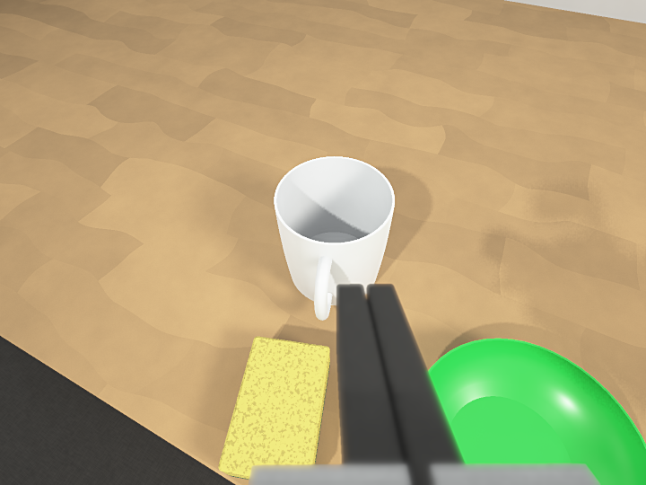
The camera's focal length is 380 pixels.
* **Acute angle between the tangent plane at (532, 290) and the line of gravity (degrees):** 90
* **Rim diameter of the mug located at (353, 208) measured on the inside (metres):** 0.09
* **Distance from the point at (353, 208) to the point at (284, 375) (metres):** 0.17
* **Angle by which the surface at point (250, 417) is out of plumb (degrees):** 90
